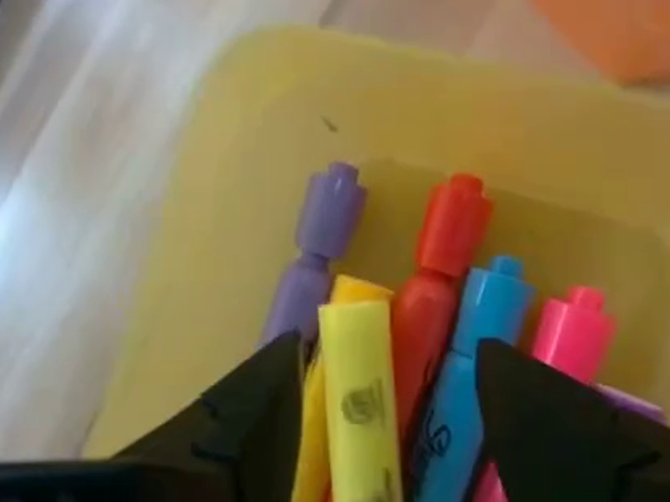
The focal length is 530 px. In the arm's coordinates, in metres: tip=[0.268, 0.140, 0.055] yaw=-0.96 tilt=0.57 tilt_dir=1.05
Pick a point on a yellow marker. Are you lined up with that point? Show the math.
Yellow marker: pixel (356, 408)
Spot straight below the gripper: (409, 357)
Error right in the image ~ -0.010 m
Error up in the image ~ -0.011 m
Image right, in the arm's axes = (cos(yaw), sin(yaw)) = (cos(-0.96), sin(-0.96)) = (0.574, -0.819)
Image up, in the arm's axes = (-sin(yaw), cos(yaw)) = (0.819, 0.574)
Move = error right * image right + error up * image up = -0.010 * (0.574, -0.819) + (-0.011) * (0.819, 0.574) = (-0.015, 0.002) m
New position = tip + move = (0.268, 0.140) + (-0.015, 0.002) = (0.253, 0.142) m
Length of the move = sqrt((-0.015)**2 + 0.002**2) = 0.015 m
Lined up (within 0.02 m)? 0.015 < 0.02, so yes
